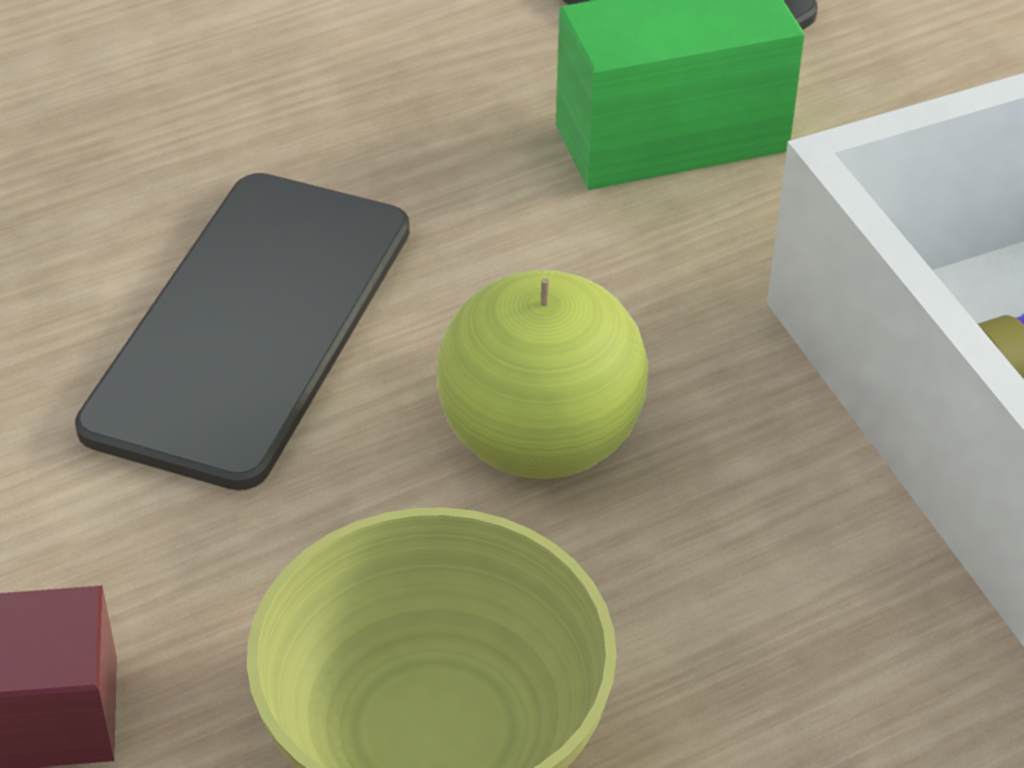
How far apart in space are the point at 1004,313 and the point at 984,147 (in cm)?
6.1

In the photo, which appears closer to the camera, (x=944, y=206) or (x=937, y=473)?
(x=937, y=473)

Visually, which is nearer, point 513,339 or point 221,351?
point 513,339

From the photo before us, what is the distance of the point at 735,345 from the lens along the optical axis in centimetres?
76.6

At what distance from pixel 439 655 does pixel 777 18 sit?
0.929 feet

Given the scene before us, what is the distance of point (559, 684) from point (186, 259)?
0.231m

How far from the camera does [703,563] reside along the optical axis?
0.698 meters

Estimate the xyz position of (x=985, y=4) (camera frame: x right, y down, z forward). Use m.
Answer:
(0.197, -0.158, 0.906)

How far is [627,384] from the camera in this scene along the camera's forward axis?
690 millimetres

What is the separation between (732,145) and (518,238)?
0.092 meters

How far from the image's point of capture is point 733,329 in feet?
2.531

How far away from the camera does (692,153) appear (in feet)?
2.701

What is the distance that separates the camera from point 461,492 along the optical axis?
2.354 ft

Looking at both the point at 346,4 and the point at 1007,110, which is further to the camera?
the point at 346,4

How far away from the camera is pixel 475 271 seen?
2.595 feet

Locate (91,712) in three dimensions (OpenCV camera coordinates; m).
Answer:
(-0.120, 0.094, 0.624)

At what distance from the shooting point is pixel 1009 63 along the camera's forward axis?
2.883 ft
